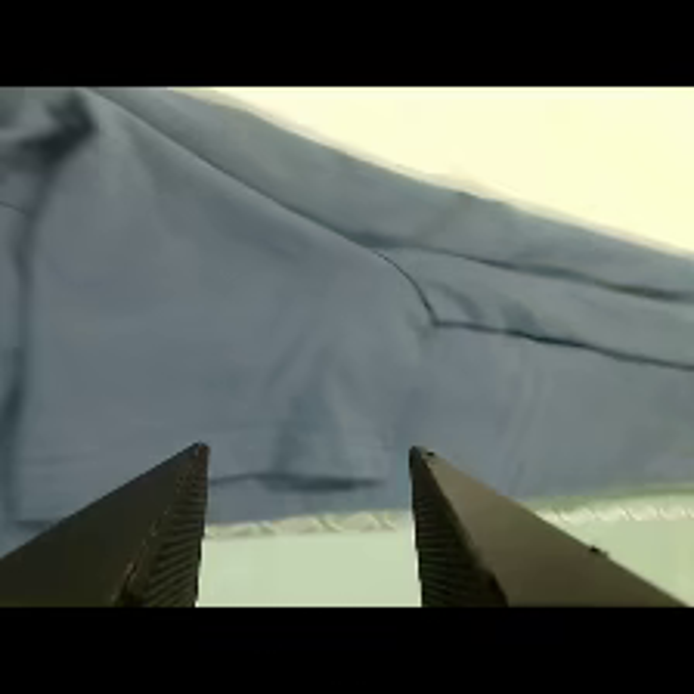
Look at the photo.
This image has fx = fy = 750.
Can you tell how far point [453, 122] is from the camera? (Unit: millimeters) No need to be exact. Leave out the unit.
413
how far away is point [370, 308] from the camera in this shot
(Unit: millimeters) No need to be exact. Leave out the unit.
378
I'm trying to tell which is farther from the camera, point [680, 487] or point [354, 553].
point [680, 487]
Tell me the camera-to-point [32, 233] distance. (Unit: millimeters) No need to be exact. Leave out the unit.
288
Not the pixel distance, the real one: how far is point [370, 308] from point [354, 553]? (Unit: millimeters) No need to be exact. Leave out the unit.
123
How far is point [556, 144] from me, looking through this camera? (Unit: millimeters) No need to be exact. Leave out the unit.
461
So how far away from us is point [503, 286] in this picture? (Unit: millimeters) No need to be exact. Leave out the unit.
433
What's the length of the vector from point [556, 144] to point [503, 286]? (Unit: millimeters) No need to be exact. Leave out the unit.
104
